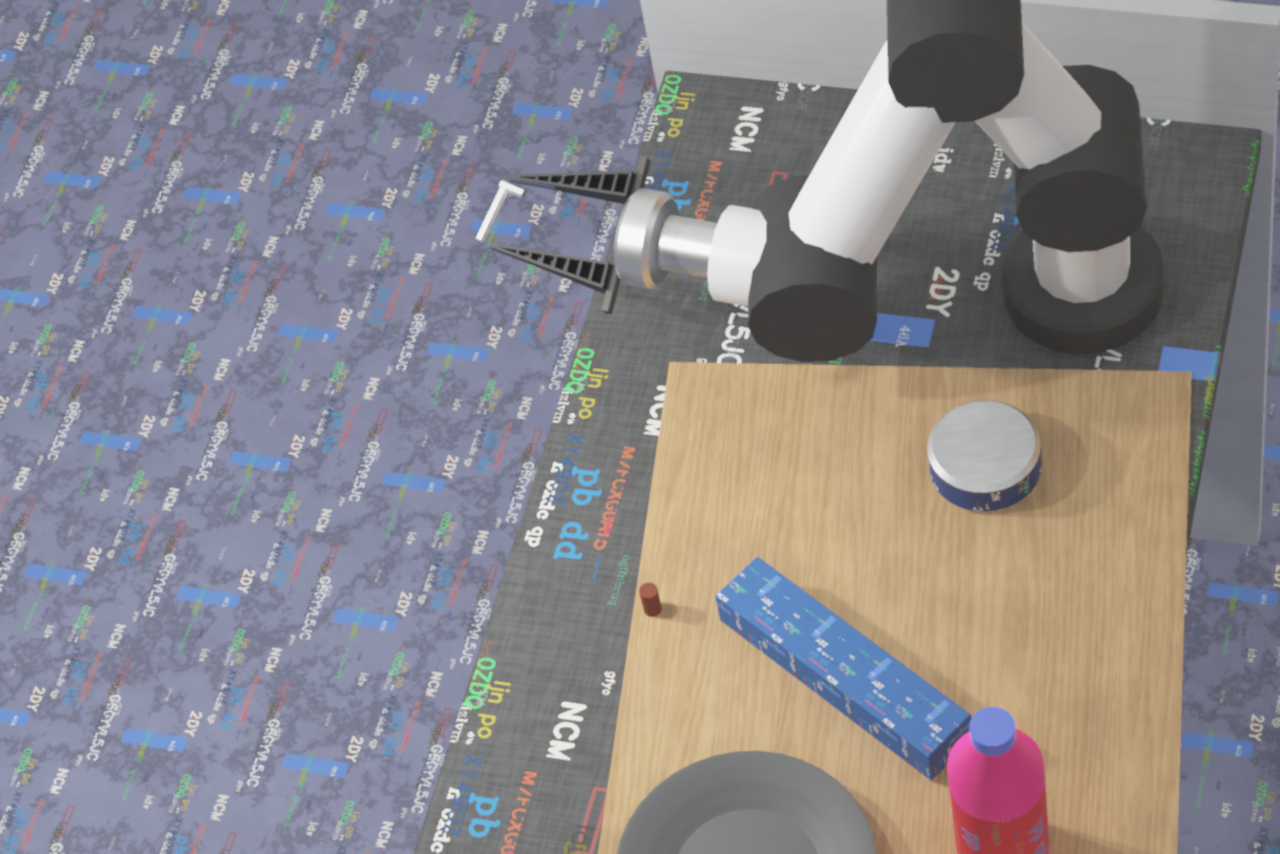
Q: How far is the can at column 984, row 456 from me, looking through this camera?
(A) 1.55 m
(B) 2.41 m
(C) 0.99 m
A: B
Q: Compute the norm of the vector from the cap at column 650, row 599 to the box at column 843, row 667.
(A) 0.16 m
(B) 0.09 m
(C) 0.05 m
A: A
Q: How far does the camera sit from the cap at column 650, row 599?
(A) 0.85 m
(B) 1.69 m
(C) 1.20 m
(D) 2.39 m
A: D
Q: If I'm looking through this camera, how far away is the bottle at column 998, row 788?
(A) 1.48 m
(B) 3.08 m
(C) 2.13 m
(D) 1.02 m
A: C
